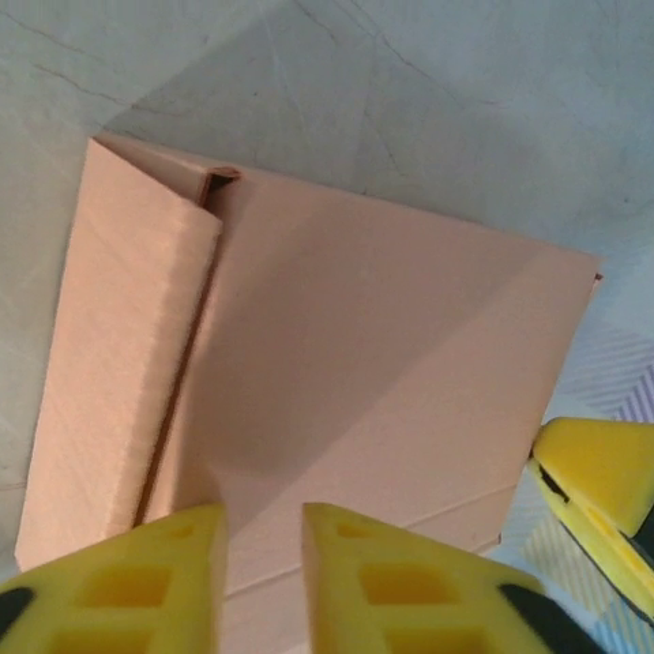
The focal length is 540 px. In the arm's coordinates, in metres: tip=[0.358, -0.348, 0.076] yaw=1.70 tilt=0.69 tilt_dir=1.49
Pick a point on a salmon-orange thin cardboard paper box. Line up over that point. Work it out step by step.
Salmon-orange thin cardboard paper box: at (274, 344)
Going straight down, the gripper lands at: (247, 514)
Offset right in the picture ≈ 0.009 m
Offset up in the picture ≈ 0.030 m
Picture right, in the arm's axes = (cos(yaw), sin(yaw)) = (cos(1.70), sin(1.70)) = (-0.129, 0.992)
Picture up, in the arm's axes = (-sin(yaw), cos(yaw)) = (-0.992, -0.129)
Move = offset right · picture right + offset up · picture up = 0.009 · (-0.129, 0.992) + 0.030 · (-0.992, -0.129) = (-0.031, 0.005) m
Target = tip + move = (0.358, -0.348) + (-0.031, 0.005) = (0.327, -0.343) m
Length of the move = √((-0.031)² + 0.005²) = 0.031 m
Lined up to begin with (within 0.02 m)? 0.031 ≥ 0.02, so no
